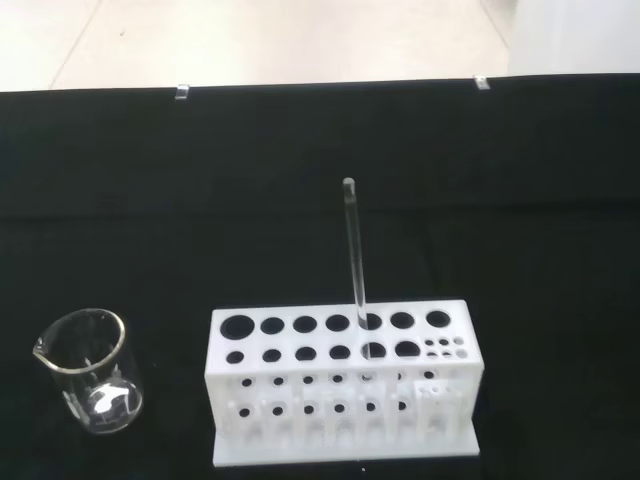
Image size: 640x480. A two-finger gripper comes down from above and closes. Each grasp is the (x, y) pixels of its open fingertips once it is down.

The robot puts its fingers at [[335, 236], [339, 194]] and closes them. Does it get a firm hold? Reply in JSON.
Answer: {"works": true}

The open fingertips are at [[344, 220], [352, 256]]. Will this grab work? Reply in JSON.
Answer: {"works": false, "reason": "finger_hits_object"}

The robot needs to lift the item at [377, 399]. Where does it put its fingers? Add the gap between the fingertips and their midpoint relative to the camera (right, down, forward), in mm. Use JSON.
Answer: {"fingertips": [[332, 227], [372, 208]], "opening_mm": 37, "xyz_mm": [22, -16, 436]}

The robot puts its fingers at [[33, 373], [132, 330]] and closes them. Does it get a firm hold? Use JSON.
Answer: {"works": true}

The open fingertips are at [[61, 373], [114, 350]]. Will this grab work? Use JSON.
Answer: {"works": false, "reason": "too_narrow"}

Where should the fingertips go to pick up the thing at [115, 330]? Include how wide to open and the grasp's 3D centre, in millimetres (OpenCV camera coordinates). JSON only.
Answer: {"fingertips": [[34, 385], [139, 339]], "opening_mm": 90, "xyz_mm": [-203, 105, 533]}

